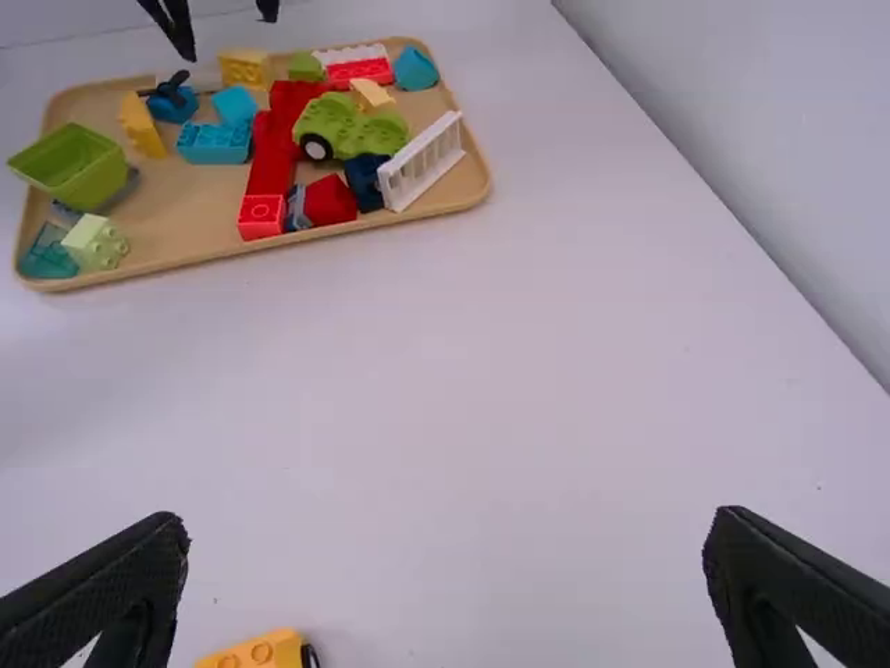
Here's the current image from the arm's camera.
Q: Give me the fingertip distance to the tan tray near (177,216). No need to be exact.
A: 0.44 meters
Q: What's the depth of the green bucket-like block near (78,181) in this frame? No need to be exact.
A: 0.41 meters
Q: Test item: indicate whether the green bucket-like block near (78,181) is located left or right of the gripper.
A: left
